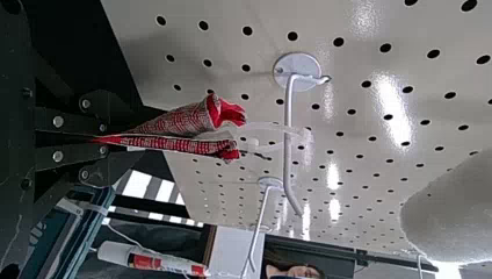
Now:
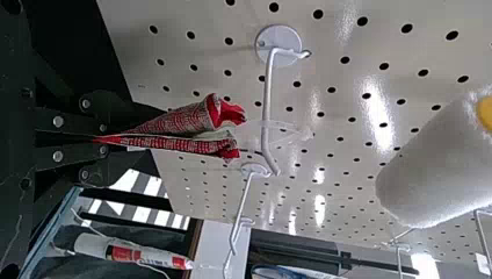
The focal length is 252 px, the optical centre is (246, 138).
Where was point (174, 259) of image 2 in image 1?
[193, 268]
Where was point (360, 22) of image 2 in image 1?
[383, 49]
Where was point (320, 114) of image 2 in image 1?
[339, 134]
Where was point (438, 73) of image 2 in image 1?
[465, 96]
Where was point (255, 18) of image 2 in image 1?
[274, 45]
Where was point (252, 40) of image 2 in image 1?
[270, 66]
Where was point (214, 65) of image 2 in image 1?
[231, 89]
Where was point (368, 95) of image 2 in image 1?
[390, 117]
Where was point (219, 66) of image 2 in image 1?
[236, 91]
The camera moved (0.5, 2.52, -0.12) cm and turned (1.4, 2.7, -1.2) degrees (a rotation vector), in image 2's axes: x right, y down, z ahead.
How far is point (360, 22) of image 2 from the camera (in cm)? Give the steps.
In image 1: (383, 49)
Lens distortion: small
Corrected for the turn = (383, 49) rotated by (-1.4, -2.7, 1.2) degrees = (369, 61)
Parallax in y = 61 - 22 = 39 px
Pixels from centre = 61 - 138 = -77 px
Depth = (focal length * move down - pixels from centre * move ahead) / parallax = (252 * 2.52 - (-77) * (-0.12)) / 39 = (635.04 - 9.24) / 39 = 625.8 / 39 = 16.0 cm
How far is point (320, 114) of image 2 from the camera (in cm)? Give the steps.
In image 1: (339, 134)
Lens distortion: small
Corrected for the turn = (339, 134) rotated by (-1.4, -2.7, 1.2) degrees = (326, 142)
Parallax in y = 142 - 114 = 28 px
Pixels from centre = 142 - 138 = 4 px
Depth = (focal length * move down - pixels from centre * move ahead) / parallax = (252 * 2.52 - 4 * (-0.12)) / 28 = (635.04 - (-0.48)) / 28 = 635.52 / 28 = 22.7 cm
